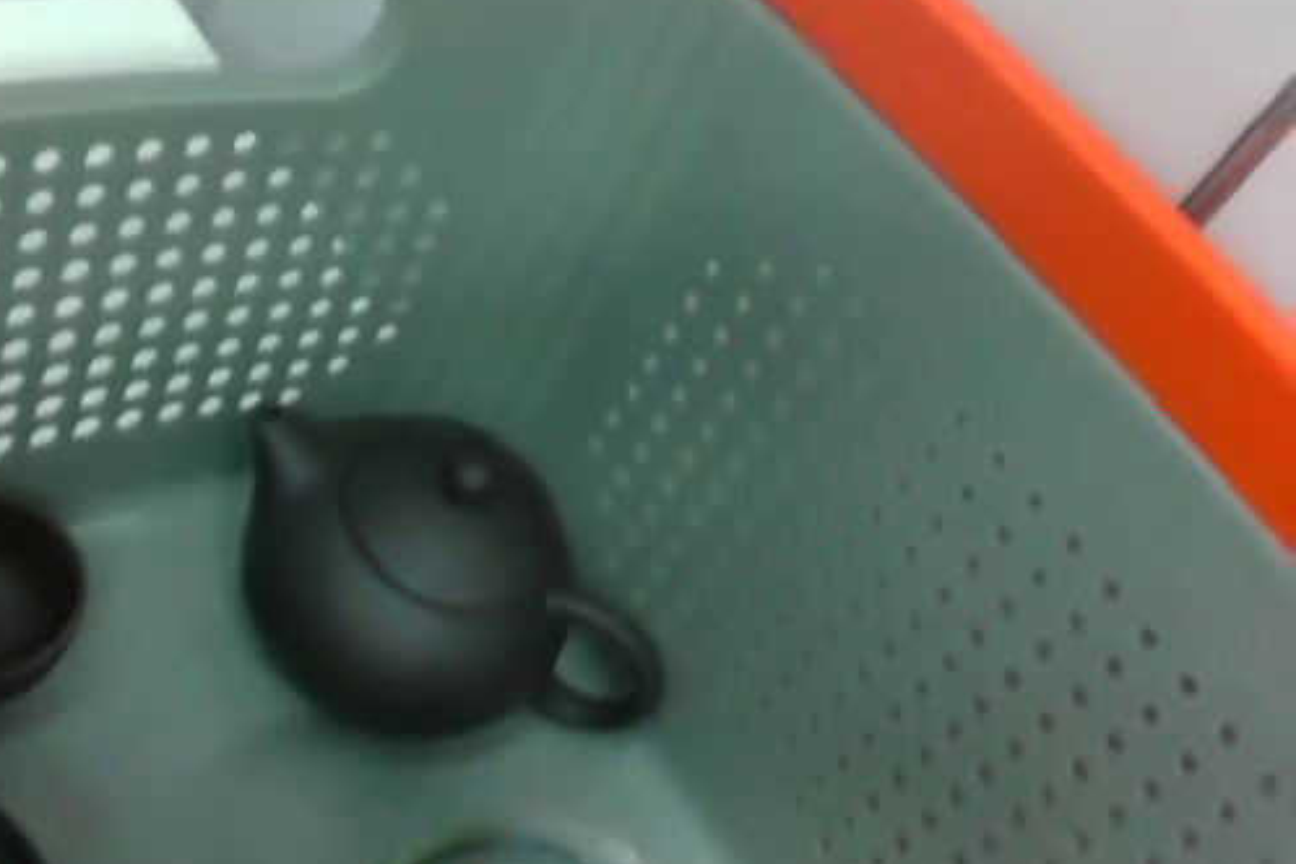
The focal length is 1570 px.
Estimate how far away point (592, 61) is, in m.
0.335
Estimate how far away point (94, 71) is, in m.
0.298
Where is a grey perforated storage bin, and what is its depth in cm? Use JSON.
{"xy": [610, 209], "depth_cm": 36.0}
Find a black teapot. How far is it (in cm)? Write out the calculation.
Pixel: (415, 594)
Edges: (448, 732), (461, 425)
Size in pixels = √((461 − 448)² + (732 − 425)²) = 307 px
True size ≈ 7.2 cm
Distance = focal length × true size ÷ size in pixels = 1570 × 7.2 ÷ 307 = 36.8 cm
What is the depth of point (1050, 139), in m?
0.279
